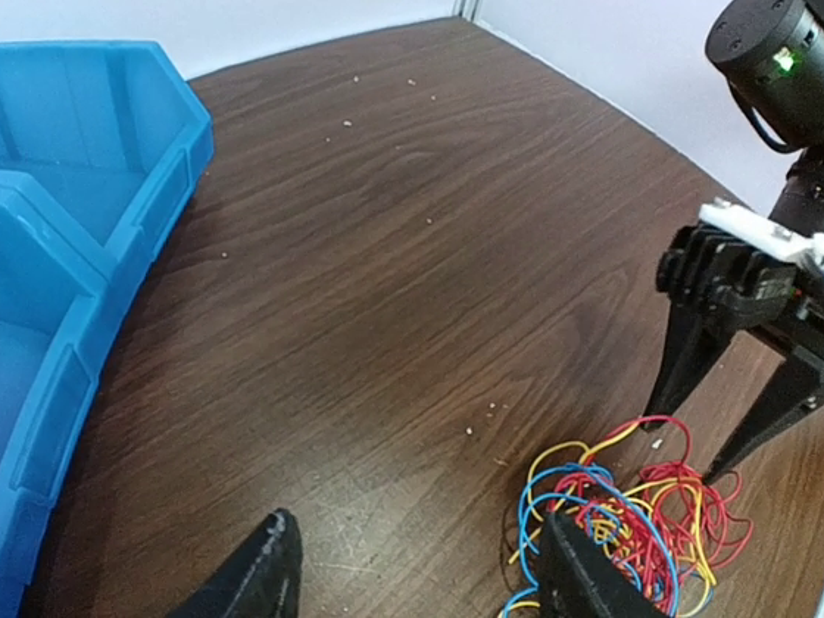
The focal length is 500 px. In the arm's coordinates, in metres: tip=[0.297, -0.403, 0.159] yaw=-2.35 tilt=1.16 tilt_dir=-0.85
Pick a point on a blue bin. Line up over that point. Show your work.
Blue bin: at (72, 146)
Where the gripper would land: (365, 596)
Gap right in the picture ≈ -0.263 m
Gap up in the picture ≈ 0.270 m
Picture right, in the arm's axes = (cos(yaw), sin(yaw)) = (cos(-2.35), sin(-2.35)) = (-0.703, -0.711)
Picture up, in the arm's axes = (-sin(yaw), cos(yaw)) = (0.711, -0.703)
Move = gap right * picture right + gap up * picture up = -0.263 * (-0.703, -0.711) + 0.270 * (0.711, -0.703) = (0.377, -0.003) m
New position = tip + move = (0.297, -0.403) + (0.377, -0.003) = (0.674, -0.406) m
Distance to move = sqrt(0.377^2 + (-0.003)^2) = 0.377 m
Lined up before moving (within 0.02 m)? 0.377 >= 0.02, so no
